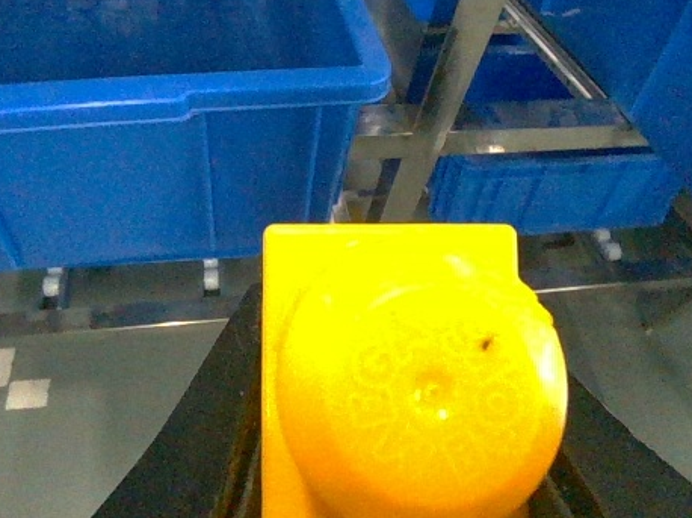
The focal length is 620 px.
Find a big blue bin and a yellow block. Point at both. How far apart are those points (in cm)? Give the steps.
Big blue bin: pixel (115, 98), depth ≈ 31.2 cm
Yellow block: pixel (408, 376), depth ≈ 6.2 cm
Gap across the image ≈ 12.4 cm
Depth gap = 31.2 - 6.2 = 25.0 cm
Straight-line distance = sqrt(gap across the image^2 + depth gap^2) = sqrt(12.4^2 + 25.0^2) = 27.9 cm
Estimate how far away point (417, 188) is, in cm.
64.1
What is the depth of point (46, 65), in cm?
61.8
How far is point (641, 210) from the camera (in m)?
1.039
